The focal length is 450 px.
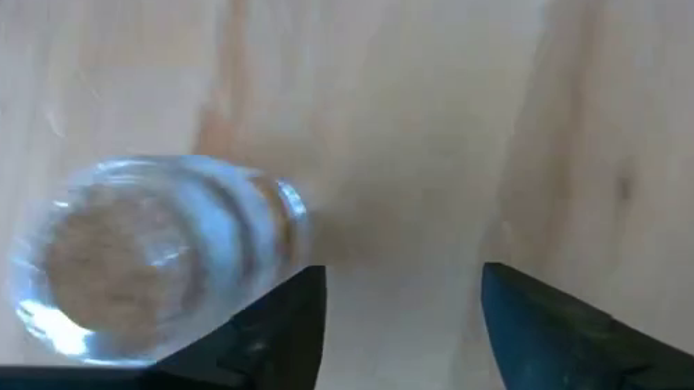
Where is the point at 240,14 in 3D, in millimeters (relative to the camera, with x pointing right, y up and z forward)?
(-30, 51, 128)

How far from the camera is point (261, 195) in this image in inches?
4.22

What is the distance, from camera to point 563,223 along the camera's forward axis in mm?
118

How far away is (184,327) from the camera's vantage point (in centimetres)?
7.9

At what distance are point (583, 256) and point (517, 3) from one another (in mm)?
69

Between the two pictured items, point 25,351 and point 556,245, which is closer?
point 556,245

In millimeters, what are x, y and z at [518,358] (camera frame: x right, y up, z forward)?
(33, -32, 84)

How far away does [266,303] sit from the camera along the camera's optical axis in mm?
82

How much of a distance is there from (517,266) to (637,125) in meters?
0.05

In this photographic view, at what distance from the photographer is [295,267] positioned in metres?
0.12

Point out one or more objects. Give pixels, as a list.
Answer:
- clear-lidded jar [150,274]

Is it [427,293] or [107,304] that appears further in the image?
[427,293]

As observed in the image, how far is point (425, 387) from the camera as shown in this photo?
0.12m

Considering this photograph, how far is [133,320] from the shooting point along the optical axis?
7.3 centimetres

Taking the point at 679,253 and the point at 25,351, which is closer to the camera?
the point at 679,253

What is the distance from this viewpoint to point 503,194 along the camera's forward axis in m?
0.12

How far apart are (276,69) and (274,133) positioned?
0.058 feet

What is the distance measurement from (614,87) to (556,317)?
73 millimetres
